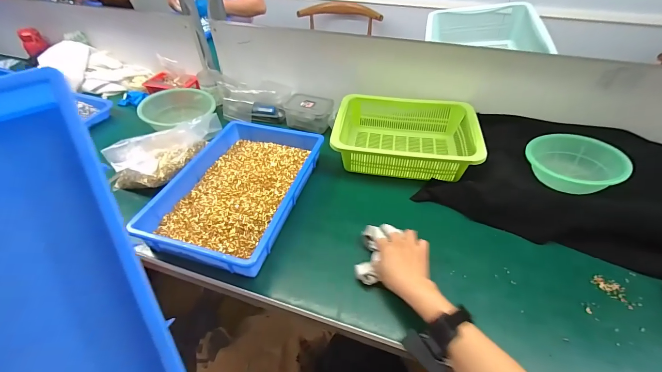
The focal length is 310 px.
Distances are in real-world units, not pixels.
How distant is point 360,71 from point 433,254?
2.249 ft

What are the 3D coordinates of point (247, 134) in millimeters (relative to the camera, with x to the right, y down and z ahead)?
(-214, -132, 789)

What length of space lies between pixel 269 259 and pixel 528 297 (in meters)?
0.434

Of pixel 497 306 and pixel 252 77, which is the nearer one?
pixel 497 306

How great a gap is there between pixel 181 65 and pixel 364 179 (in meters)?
0.646

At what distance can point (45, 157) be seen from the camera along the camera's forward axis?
288mm

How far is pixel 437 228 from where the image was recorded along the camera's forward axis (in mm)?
592

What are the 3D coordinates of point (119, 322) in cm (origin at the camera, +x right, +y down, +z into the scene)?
(-19.1, 12.3, 27.9)

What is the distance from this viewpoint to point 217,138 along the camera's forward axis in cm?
72.6

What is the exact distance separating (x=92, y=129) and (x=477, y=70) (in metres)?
1.112

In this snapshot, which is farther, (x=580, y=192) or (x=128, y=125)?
(x=128, y=125)

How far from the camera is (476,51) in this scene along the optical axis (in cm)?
89.5

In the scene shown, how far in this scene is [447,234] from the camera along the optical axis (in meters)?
0.580

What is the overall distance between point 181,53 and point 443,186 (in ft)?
2.712

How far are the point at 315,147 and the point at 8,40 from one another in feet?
4.944

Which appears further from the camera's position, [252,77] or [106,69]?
[106,69]

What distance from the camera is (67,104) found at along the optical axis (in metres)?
0.273

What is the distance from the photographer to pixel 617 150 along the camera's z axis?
1.936 feet

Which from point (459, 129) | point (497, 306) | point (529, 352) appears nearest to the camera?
point (529, 352)

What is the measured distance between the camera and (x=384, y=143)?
0.802 m

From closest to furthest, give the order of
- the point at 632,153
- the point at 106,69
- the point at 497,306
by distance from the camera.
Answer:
1. the point at 497,306
2. the point at 632,153
3. the point at 106,69

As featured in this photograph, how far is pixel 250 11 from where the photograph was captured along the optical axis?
4.902ft

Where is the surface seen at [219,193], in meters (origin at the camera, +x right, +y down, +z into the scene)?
(-0.220, 0.016, 0.611)
